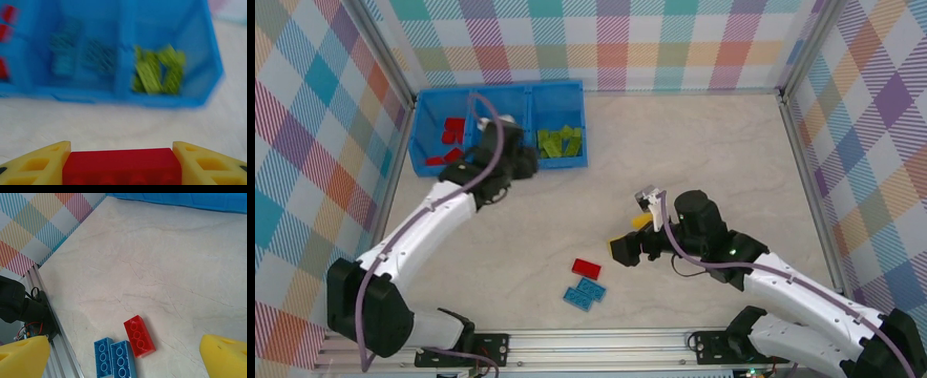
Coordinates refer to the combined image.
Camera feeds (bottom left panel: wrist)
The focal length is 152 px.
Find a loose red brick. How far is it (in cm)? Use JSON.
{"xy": [139, 336], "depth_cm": 25.9}
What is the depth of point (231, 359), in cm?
6.8
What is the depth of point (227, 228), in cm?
29.0
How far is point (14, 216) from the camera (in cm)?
53.8
